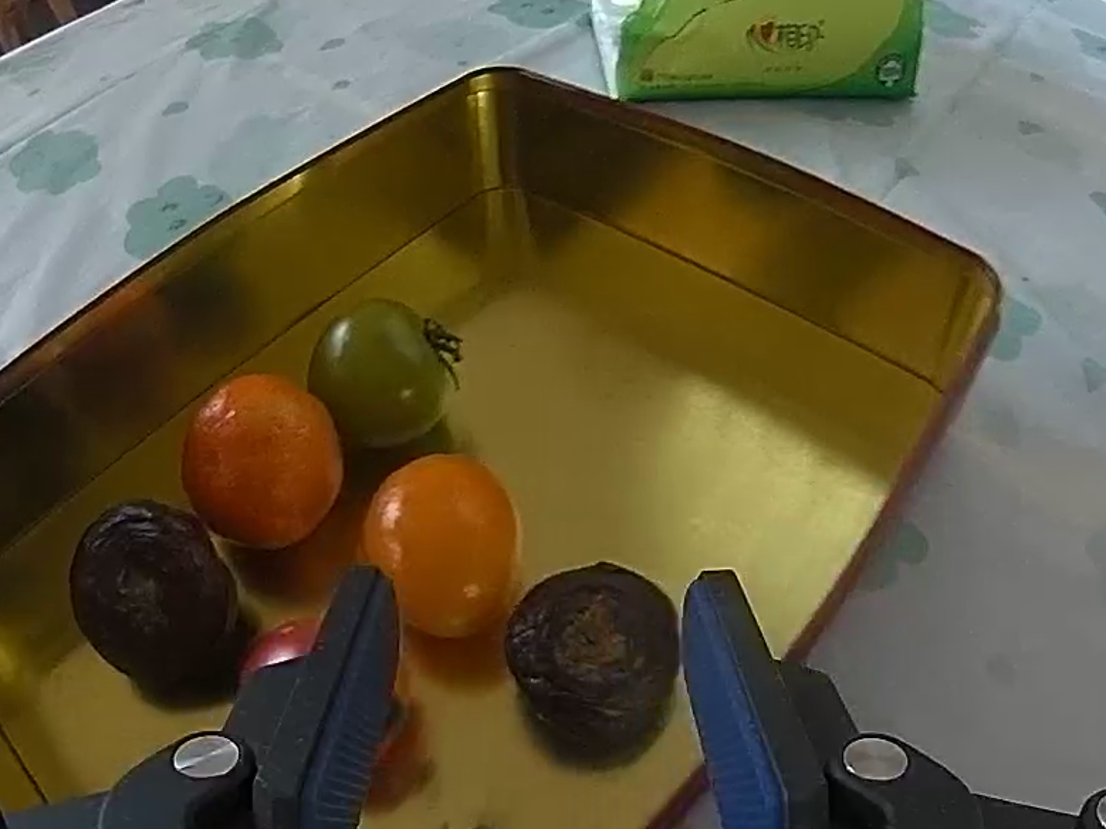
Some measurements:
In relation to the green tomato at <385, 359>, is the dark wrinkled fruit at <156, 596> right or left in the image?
left

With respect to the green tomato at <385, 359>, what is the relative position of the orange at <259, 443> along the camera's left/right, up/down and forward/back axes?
left: 1.0 inches, down: 0.7 inches, back: 0.8 inches

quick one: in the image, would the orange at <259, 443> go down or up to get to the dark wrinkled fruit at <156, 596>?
down

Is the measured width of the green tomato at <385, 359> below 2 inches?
yep

